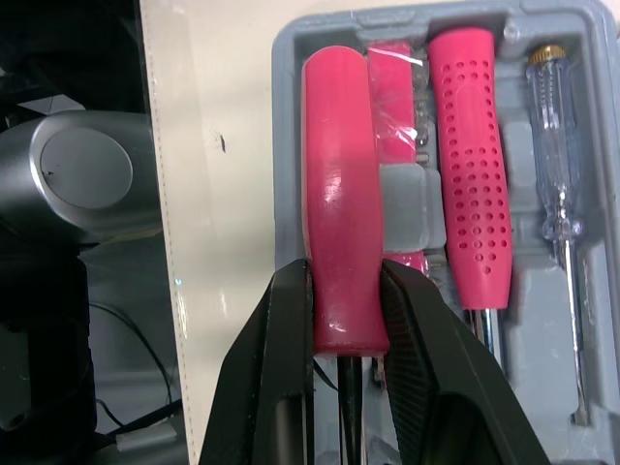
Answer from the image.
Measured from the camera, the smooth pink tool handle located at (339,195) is 8.9 centimeters away.
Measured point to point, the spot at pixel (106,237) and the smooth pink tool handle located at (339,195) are 23.9 centimeters apart.
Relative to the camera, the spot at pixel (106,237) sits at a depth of 27.1 centimeters.
